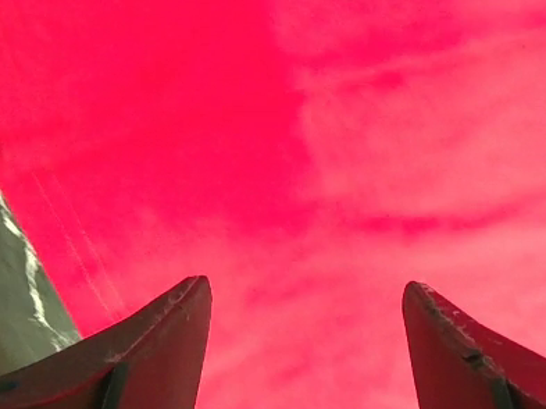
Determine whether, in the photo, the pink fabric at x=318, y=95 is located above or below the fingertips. above
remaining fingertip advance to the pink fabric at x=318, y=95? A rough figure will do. 8 cm
